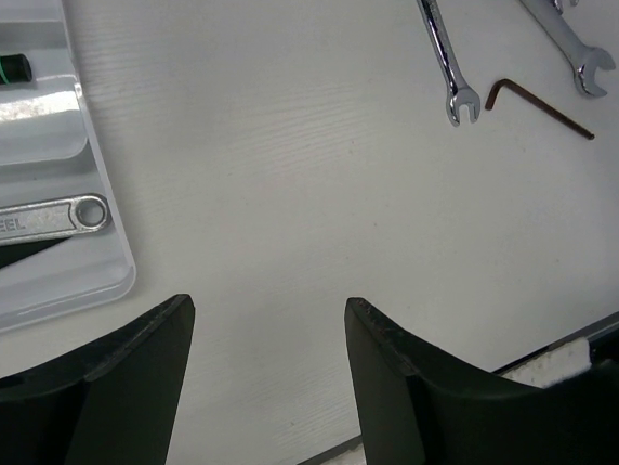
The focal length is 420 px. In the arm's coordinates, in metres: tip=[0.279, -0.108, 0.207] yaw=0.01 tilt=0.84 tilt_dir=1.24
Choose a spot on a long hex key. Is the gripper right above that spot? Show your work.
Long hex key: at (503, 82)
Where the gripper would land: (192, 255)
Error right in the picture ≈ 0.289 m
Error up in the picture ≈ 0.155 m
Picture right, in the arm's axes = (cos(yaw), sin(yaw)) = (cos(0.01), sin(0.01)) = (1.000, 0.010)
Picture up, in the arm's axes = (-sin(yaw), cos(yaw)) = (-0.010, 1.000)
Move = error right × picture right + error up × picture up = 0.289 × (1.000, 0.010) + 0.155 × (-0.010, 1.000) = (0.287, 0.158) m
New position = tip + move = (0.279, -0.108) + (0.287, 0.158) = (0.566, 0.050) m
Length of the move = √(0.287² + 0.158²) = 0.328 m
Lined up (within 0.02 m)? 0.328 ≥ 0.02, so no
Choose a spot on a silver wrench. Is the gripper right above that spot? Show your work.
Silver wrench: at (76, 215)
Where the gripper would land: (192, 255)
Error right in the picture ≈ -0.080 m
Error up in the picture ≈ 0.031 m
Picture right, in the arm's axes = (cos(yaw), sin(yaw)) = (cos(0.01), sin(0.01)) = (1.000, 0.010)
Picture up, in the arm's axes = (-sin(yaw), cos(yaw)) = (-0.010, 1.000)
Move = error right × picture right + error up × picture up = -0.080 × (1.000, 0.010) + 0.031 × (-0.010, 1.000) = (-0.080, 0.030) m
New position = tip + move = (0.279, -0.108) + (-0.080, 0.030) = (0.199, -0.078) m
Length of the move = √((-0.080)² + 0.030²) = 0.085 m
Lined up (within 0.02 m)? 0.085 ≥ 0.02, so no
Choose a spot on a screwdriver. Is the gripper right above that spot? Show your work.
Screwdriver: at (1, 70)
Where the gripper would land: (192, 255)
Error right in the picture ≈ -0.117 m
Error up in the picture ≈ 0.117 m
Picture right, in the arm's axes = (cos(yaw), sin(yaw)) = (cos(0.01), sin(0.01)) = (1.000, 0.010)
Picture up, in the arm's axes = (-sin(yaw), cos(yaw)) = (-0.010, 1.000)
Move = error right × picture right + error up × picture up = -0.117 × (1.000, 0.010) + 0.117 × (-0.010, 1.000) = (-0.118, 0.116) m
New position = tip + move = (0.279, -0.108) + (-0.118, 0.116) = (0.161, 0.008) m
Length of the move = √((-0.118)² + 0.116²) = 0.165 m
Lined up (within 0.02 m)? 0.165 ≥ 0.02, so no
